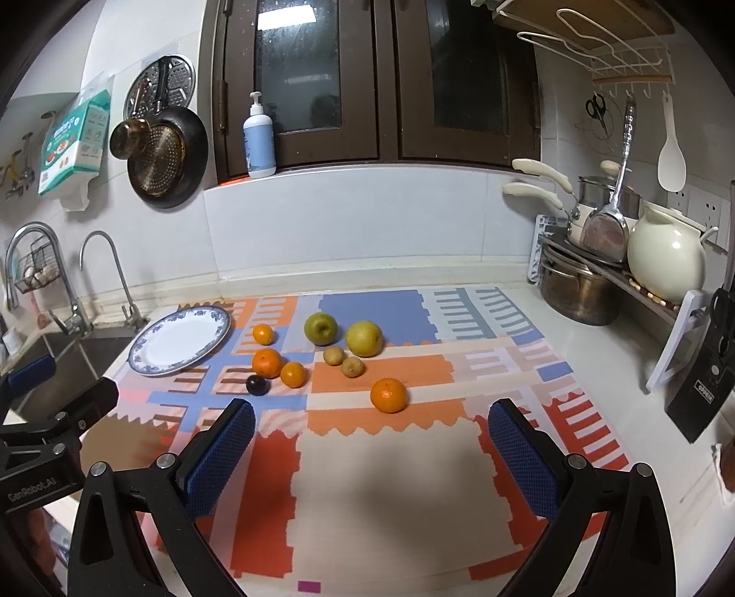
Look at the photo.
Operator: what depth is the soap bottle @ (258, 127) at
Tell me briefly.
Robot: The camera sees the soap bottle @ (258, 127) at a depth of 16.4 inches.
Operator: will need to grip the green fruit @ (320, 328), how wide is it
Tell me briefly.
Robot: The real width of the green fruit @ (320, 328) is roughly 2.0 inches.
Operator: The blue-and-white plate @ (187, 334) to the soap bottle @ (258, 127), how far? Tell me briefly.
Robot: The 3D distance between the blue-and-white plate @ (187, 334) and the soap bottle @ (258, 127) comes to 16.2 inches.
